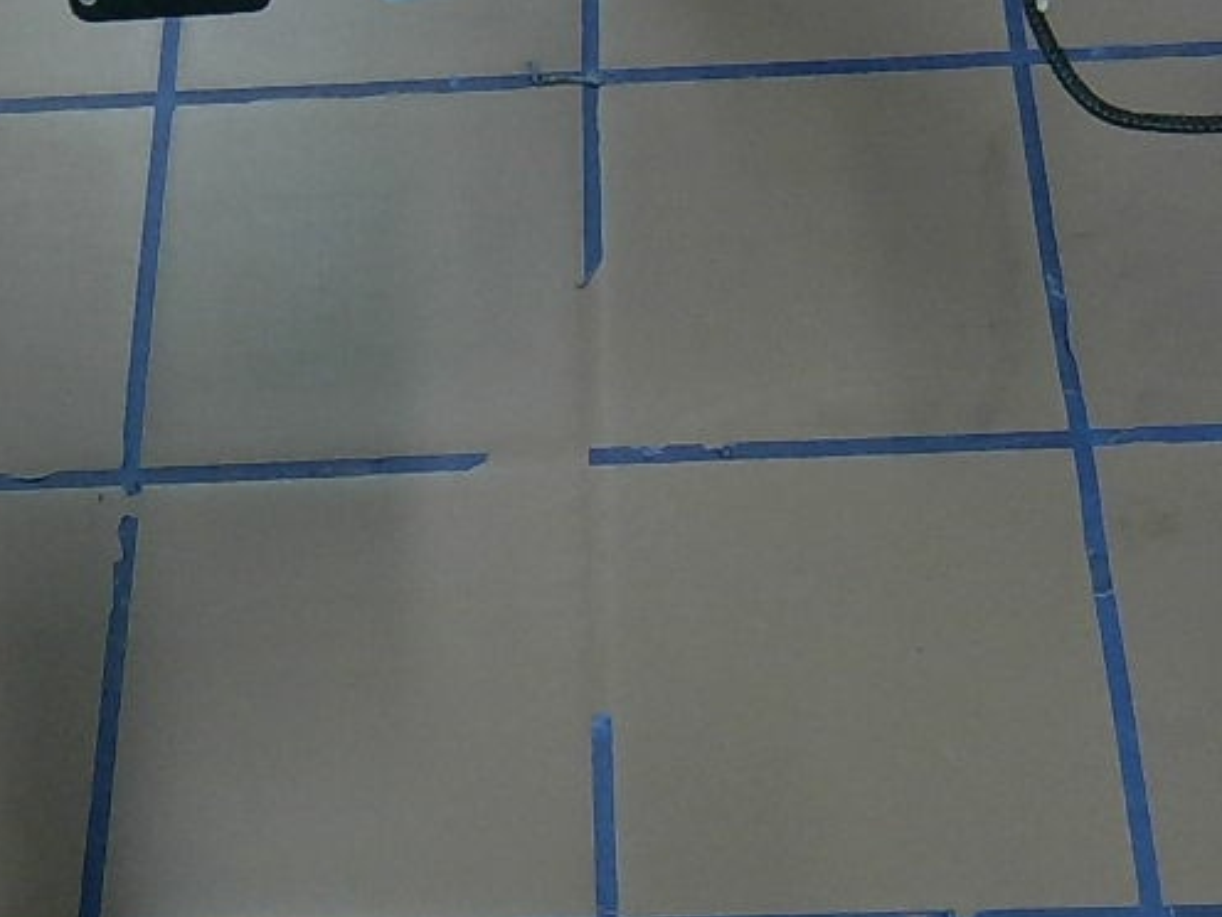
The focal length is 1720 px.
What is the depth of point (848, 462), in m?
0.88
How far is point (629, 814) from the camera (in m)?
0.81
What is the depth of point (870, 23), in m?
0.99
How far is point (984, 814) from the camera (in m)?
0.80
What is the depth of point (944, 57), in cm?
98.0
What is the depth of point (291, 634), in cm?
85.8
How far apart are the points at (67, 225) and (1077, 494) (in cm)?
56.5
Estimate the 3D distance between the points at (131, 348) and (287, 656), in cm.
20.3
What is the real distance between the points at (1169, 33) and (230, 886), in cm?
69.2
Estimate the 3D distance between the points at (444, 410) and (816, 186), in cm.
24.2
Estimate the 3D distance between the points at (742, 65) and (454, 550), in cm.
33.7
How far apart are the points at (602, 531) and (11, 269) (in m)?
0.37
